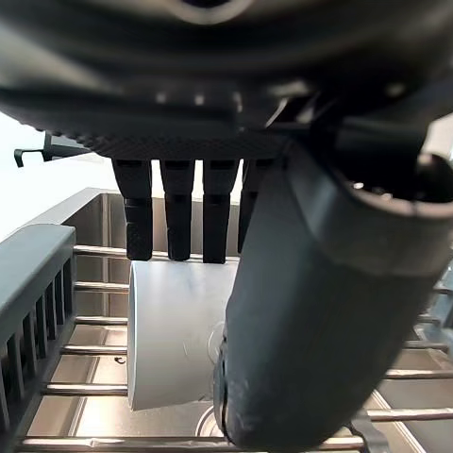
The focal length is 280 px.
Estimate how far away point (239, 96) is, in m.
0.047
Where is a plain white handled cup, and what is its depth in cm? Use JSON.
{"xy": [178, 299], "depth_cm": 11.3}
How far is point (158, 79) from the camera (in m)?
0.045
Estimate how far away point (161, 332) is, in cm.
10.7
